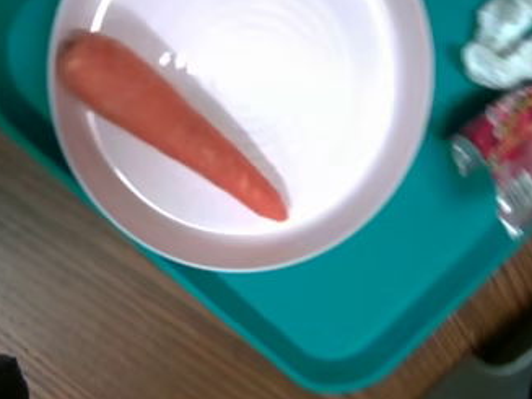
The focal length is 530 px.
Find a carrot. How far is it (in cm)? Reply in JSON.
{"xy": [104, 74], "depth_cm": 21.5}
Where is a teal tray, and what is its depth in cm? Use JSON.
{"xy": [339, 313], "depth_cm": 32.4}
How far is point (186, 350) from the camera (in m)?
0.303
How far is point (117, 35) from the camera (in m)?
0.241
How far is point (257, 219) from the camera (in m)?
0.282
